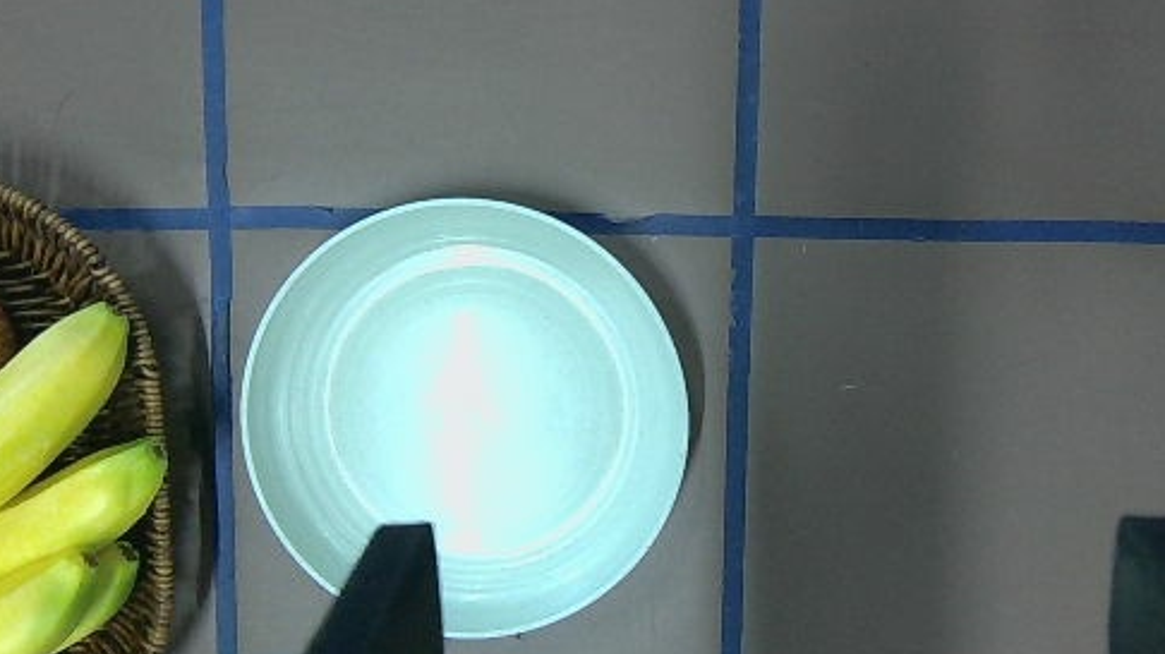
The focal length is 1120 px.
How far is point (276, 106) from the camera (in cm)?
50.7
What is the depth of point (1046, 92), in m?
0.51
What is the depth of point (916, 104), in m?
0.51
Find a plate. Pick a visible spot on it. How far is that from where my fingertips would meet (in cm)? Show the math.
Where the fingertips would meet: pixel (773, 546), depth ≈ 15.9 cm
Plate: pixel (463, 372), depth ≈ 51.4 cm
Forward = object depth - fingertip depth = 51.4 - 15.9 = 35.5 cm
Right of the fingertips ≈ -11.6 cm
Down from the fingertips ≈ 0.6 cm
Straight-line distance = √(forward² + right² + down²) = √(35.5² + (-11.6)² + 0.6²) = 37.4 cm
